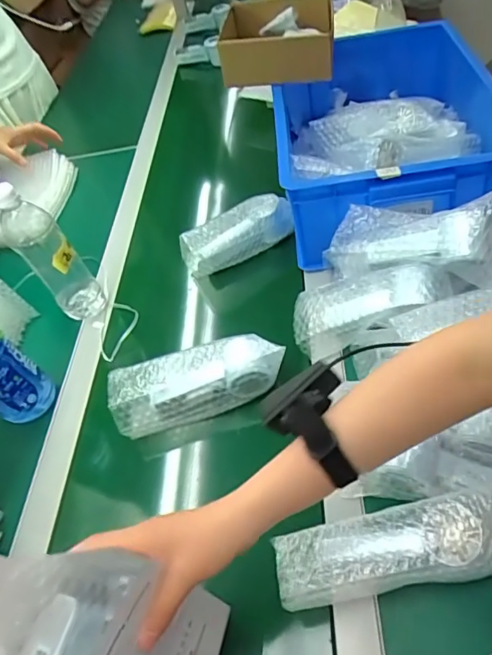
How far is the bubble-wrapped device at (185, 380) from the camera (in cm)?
59.1
